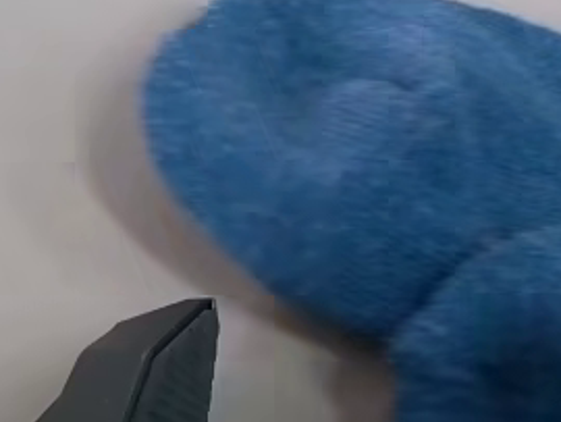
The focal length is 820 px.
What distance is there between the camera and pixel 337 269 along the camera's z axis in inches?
4.30

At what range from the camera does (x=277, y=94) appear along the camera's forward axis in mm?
131

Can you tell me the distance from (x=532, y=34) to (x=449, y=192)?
50 mm

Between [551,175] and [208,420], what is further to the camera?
[551,175]

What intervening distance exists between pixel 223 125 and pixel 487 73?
1.74 inches

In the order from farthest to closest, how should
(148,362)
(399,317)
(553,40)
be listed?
1. (553,40)
2. (399,317)
3. (148,362)

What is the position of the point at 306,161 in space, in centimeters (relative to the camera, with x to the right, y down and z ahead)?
(0.4, -0.7, 11.8)

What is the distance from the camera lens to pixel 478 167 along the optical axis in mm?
125

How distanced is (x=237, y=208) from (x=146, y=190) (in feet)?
0.050

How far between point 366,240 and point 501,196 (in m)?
0.027

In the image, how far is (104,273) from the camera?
11.2 cm

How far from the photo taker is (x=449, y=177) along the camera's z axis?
0.120m

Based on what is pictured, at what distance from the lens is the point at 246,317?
112mm

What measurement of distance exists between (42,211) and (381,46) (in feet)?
0.189

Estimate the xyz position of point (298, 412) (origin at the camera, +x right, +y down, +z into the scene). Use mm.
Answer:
(2, 26, 103)

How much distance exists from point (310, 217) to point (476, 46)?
0.047 m

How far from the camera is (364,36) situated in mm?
134

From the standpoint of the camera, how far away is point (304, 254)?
0.362 feet

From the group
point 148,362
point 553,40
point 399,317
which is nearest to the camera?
point 148,362

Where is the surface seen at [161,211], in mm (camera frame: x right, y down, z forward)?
(-17, 0, 119)

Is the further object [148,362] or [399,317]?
[399,317]

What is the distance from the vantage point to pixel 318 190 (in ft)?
0.370
